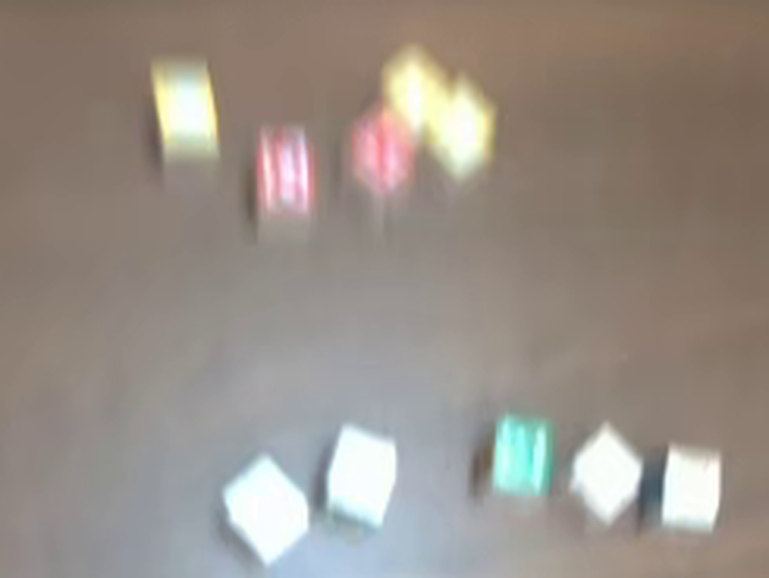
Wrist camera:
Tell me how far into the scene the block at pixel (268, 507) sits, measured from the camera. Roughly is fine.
About 48 cm.
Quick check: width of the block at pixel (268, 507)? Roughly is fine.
It's about 4 cm across.
